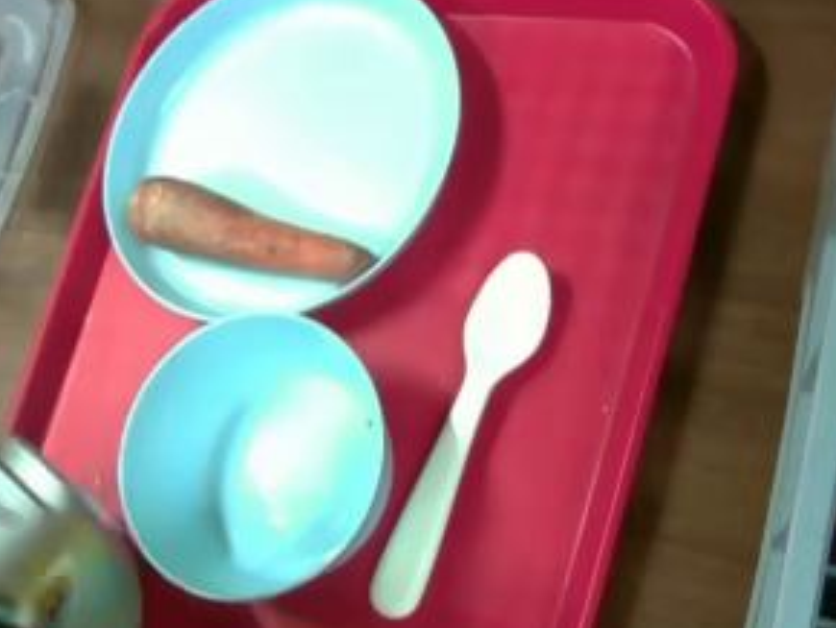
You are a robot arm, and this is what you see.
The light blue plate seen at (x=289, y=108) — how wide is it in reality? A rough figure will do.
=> 18 centimetres
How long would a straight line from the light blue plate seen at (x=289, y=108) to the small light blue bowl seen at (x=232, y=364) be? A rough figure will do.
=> 14 centimetres
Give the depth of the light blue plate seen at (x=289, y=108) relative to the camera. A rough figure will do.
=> 46 centimetres
